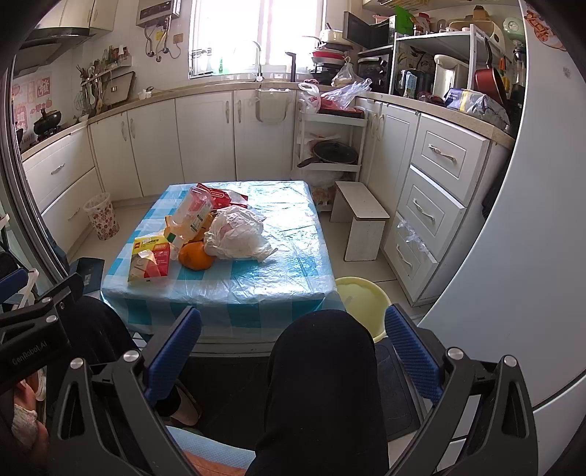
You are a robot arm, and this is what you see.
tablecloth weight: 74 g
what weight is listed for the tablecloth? 74 g
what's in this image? A kitchen with pale cabinets around a table covered in a blue and white checked cloth, with bags and packets on it and black and blue gripper parts in the foreground.
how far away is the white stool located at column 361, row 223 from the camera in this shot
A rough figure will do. 948 mm.
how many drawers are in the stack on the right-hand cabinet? three
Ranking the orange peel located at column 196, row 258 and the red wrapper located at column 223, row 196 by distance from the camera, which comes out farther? The red wrapper.
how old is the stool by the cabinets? Can't tell its age from a photo.
